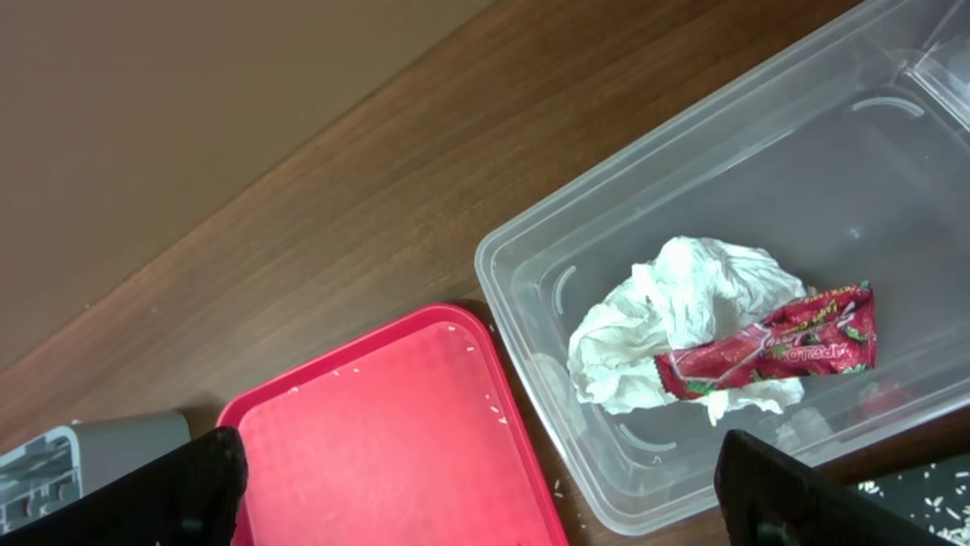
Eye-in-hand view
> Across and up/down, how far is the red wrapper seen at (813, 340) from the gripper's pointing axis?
right: 7.8 inches / down: 3.5 inches
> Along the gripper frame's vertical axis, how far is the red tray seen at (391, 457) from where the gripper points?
down: 9.5 inches
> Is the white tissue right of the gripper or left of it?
right
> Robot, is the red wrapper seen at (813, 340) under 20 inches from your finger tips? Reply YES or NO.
YES
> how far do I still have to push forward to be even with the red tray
9.4 inches
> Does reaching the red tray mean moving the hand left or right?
left
